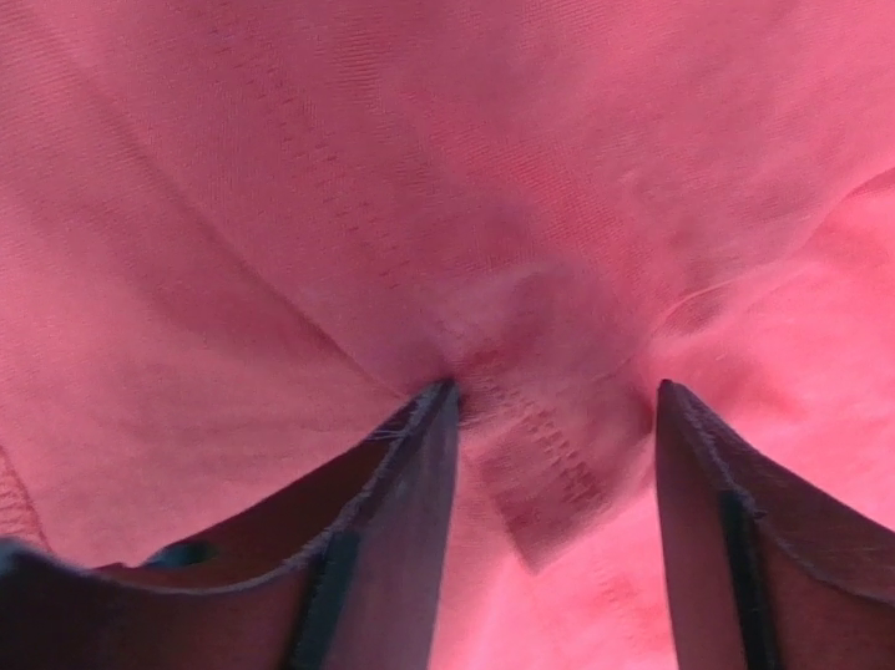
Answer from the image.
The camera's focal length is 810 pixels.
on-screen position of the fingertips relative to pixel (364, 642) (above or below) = above
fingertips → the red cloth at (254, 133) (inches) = 3
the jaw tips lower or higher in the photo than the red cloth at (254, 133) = lower
